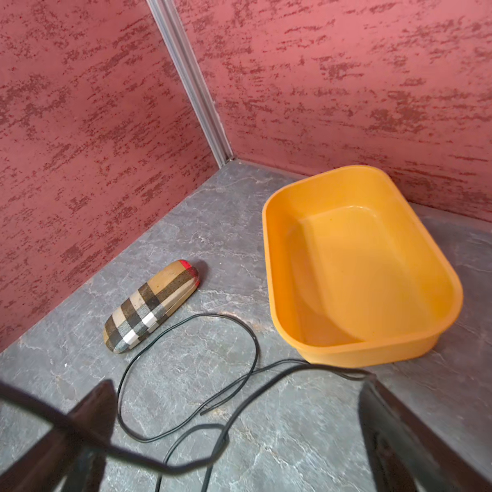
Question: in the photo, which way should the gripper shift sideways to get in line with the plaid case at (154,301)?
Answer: left

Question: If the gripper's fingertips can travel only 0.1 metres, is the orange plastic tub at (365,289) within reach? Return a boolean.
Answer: false

